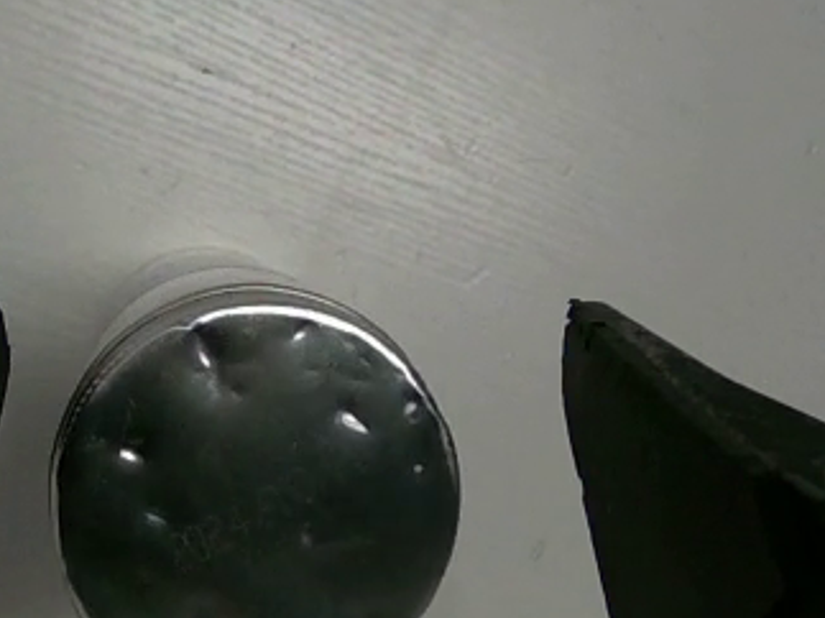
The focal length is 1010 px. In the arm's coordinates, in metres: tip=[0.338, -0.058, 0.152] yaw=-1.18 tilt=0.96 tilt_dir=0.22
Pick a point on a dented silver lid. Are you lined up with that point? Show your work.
Dented silver lid: pixel (256, 499)
Spot straight below the gripper: (279, 321)
Error right in the picture ≈ -0.006 m
Error up in the picture ≈ -0.022 m
Picture right, in the arm's axes = (cos(yaw), sin(yaw)) = (cos(-1.18), sin(-1.18)) = (0.381, -0.925)
Picture up, in the arm's axes = (-sin(yaw), cos(yaw)) = (0.925, 0.381)
Move = error right × picture right + error up × picture up = -0.006 × (0.381, -0.925) + (-0.022) × (0.925, 0.381) = (-0.023, -0.003) m
Goal = tip + move = (0.338, -0.058) + (-0.023, -0.003) = (0.315, -0.061) m
Distance to move = √((-0.023)² + (-0.003)²) = 0.023 m
Lined up (within 0.02 m)? 0.023 ≥ 0.02, so no
